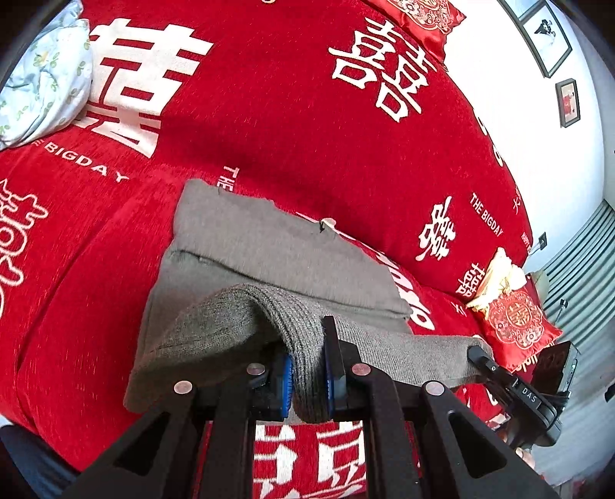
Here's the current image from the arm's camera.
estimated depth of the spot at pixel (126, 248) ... 20.9 cm
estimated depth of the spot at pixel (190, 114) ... 33.4 cm
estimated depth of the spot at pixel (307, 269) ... 33.8 cm
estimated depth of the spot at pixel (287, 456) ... 17.2 cm
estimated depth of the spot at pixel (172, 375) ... 10.5 cm
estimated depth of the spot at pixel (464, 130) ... 48.5 cm
